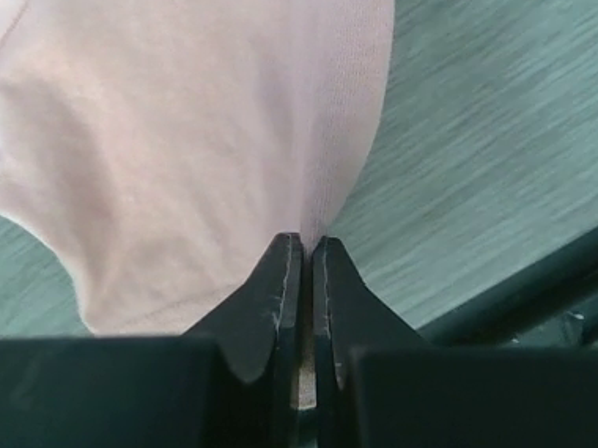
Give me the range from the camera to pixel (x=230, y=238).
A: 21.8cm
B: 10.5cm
A
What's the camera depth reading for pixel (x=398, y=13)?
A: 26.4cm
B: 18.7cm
B
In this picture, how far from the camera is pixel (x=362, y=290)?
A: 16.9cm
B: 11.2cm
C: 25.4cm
B
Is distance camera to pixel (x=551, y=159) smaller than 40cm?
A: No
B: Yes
B
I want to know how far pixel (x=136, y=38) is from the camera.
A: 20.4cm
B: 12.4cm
A
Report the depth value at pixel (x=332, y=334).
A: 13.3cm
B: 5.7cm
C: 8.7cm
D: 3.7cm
C
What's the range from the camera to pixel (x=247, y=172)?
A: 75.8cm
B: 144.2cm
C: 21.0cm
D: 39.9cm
C
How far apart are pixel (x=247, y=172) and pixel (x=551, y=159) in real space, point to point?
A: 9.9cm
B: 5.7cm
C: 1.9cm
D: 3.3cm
A
